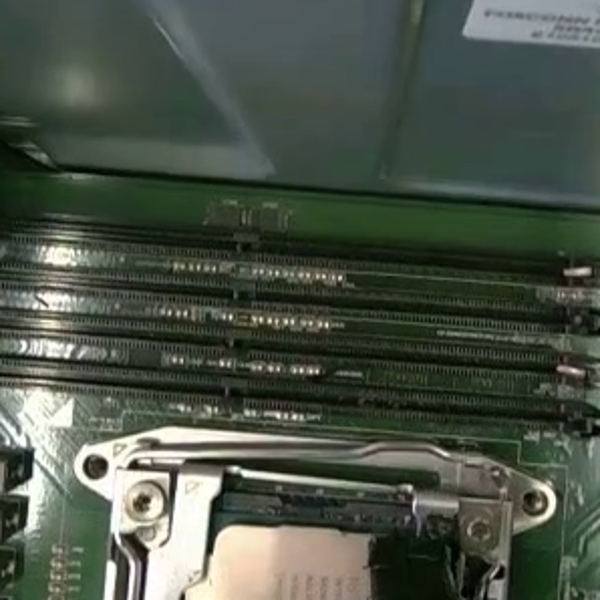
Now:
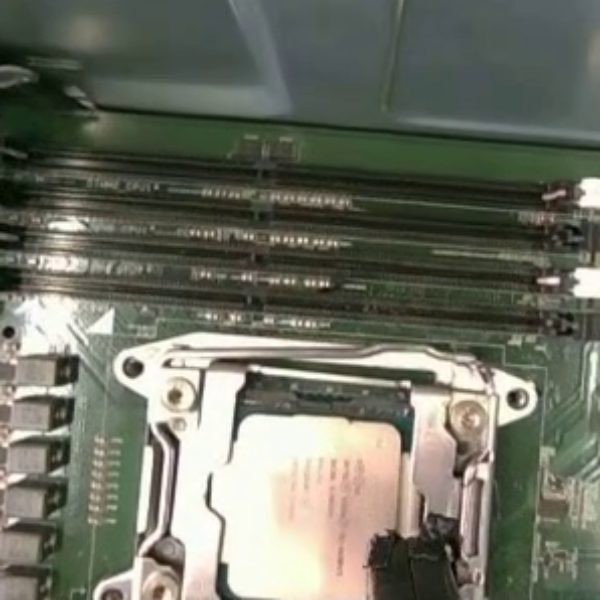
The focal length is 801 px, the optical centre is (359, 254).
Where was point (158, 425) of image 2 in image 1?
[122, 536]
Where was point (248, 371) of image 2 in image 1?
[226, 472]
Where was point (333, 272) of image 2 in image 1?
[324, 358]
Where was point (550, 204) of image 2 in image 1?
[573, 281]
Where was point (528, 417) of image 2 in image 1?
[547, 523]
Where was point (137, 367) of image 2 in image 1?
[101, 466]
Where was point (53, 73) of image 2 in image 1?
[2, 130]
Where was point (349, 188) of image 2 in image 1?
[342, 262]
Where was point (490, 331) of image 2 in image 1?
[503, 425]
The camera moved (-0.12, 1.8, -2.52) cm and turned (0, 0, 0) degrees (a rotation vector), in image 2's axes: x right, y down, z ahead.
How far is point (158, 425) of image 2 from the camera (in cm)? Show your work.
Same point in image 1: (122, 536)
Lens distortion: small
Without the rotation = (122, 536) rotated by (0, 0, 0) degrees = (122, 536)
Shift in y = 536 - 425 = 111 px
Pixels from centre = 536 - 254 = 282 px
Depth = (focal length · move down - pixels from centre · move ahead) / shift = (801 · 1.8 - 282 · (-2.52)) / 111 = (1441.8 - (-710.64)) / 111 = 2152.44 / 111 = 19.4 cm
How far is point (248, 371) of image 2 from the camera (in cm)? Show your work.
Same point in image 1: (226, 472)
Lens distortion: small
Without the rotation = (226, 472) rotated by (0, 0, 0) degrees = (226, 472)
Shift in y = 472 - 371 = 101 px
Pixels from centre = 472 - 254 = 218 px
Depth = (focal length · move down - pixels from centre · move ahead) / shift = (801 · 1.8 - 218 · (-2.52)) / 101 = (1441.8 - (-549.36)) / 101 = 1991.16 / 101 = 19.7 cm
